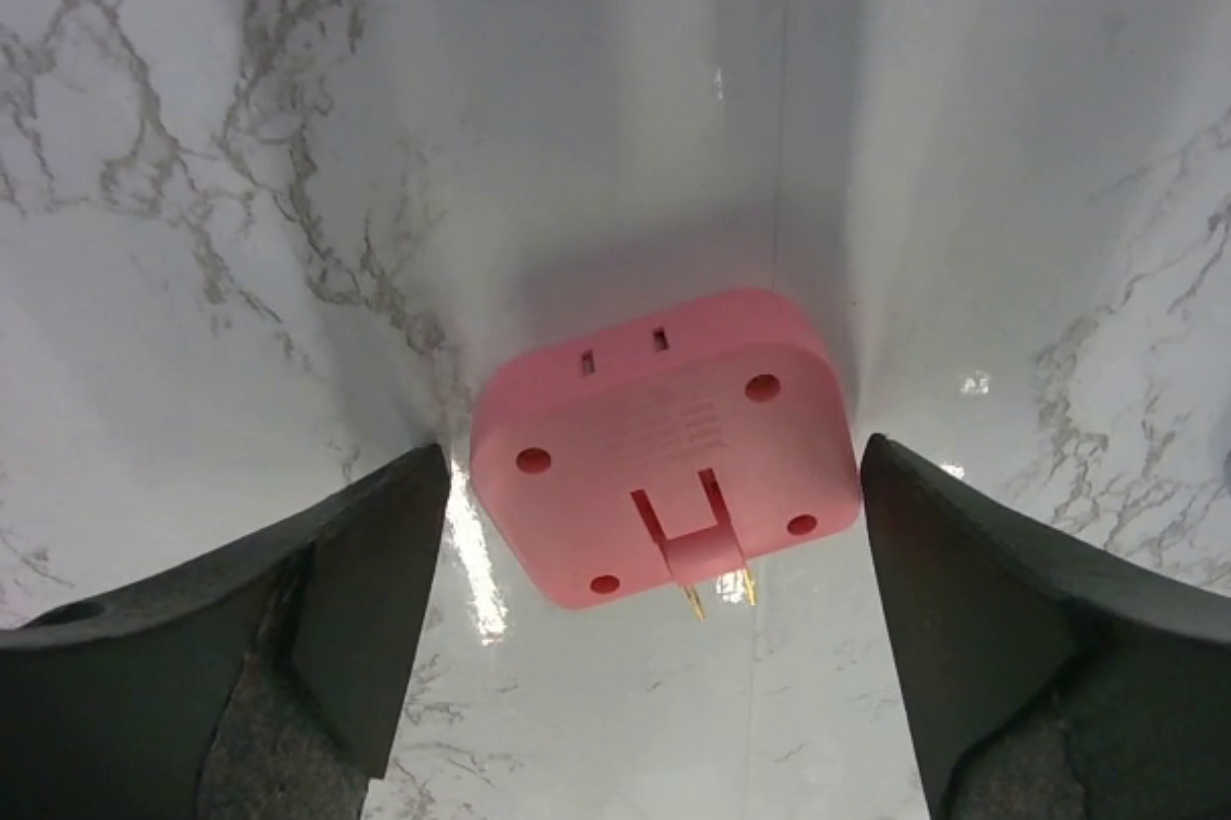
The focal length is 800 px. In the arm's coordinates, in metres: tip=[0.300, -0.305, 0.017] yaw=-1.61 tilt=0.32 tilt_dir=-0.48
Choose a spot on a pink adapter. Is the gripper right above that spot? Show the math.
Pink adapter: at (663, 448)
Spot straight below the gripper: (650, 464)
Offset right in the picture ≈ 0.001 m
Offset up in the picture ≈ 0.012 m
Picture right, in the arm's axes = (cos(yaw), sin(yaw)) = (cos(-1.61), sin(-1.61)) = (-0.039, -0.999)
Picture up, in the arm's axes = (-sin(yaw), cos(yaw)) = (0.999, -0.039)
Move = offset right · picture right + offset up · picture up = 0.001 · (-0.039, -0.999) + 0.012 · (0.999, -0.039) = (0.012, -0.001) m
Goal = tip + move = (0.300, -0.305) + (0.012, -0.001) = (0.312, -0.306) m
Distance to move = √(0.012² + (-0.001)²) = 0.012 m
Lined up (within 0.02 m)? 0.012 < 0.02, so yes
